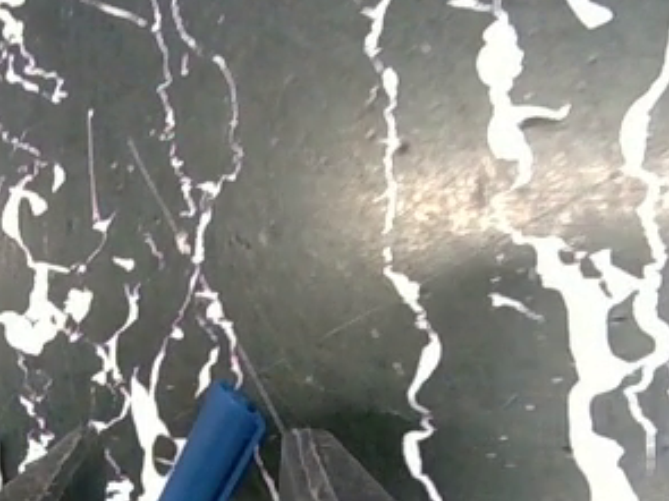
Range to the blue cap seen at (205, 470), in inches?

about 7.7 in

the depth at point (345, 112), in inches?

about 7.9 in

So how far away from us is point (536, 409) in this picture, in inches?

about 7.6 in

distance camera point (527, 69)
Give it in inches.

about 7.7 in

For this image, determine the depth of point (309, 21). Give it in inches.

about 8.0 in

